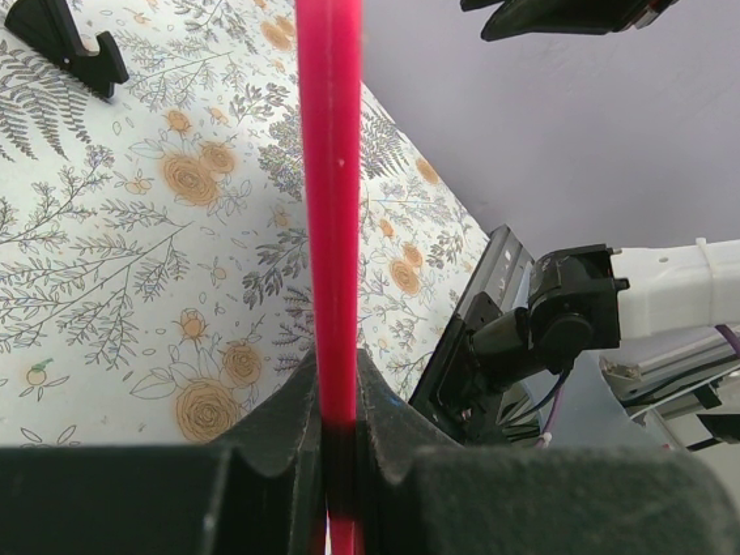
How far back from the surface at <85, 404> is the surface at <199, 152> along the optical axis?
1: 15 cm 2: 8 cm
1: 15 cm

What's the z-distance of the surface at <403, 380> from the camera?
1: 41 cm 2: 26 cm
1: 41 cm

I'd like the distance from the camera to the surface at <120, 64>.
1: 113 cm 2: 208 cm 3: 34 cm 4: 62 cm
3: 34 cm

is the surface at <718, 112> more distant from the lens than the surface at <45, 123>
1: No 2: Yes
2: Yes

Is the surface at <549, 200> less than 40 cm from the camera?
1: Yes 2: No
2: No

